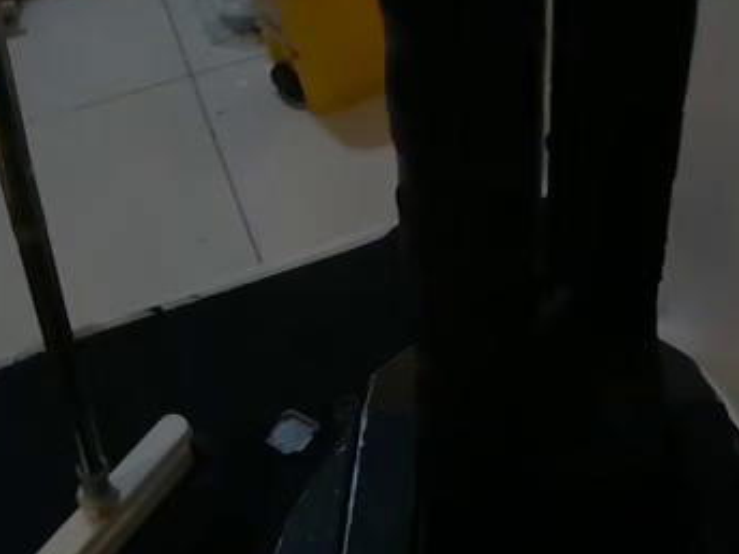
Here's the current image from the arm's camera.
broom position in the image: (89, 525)
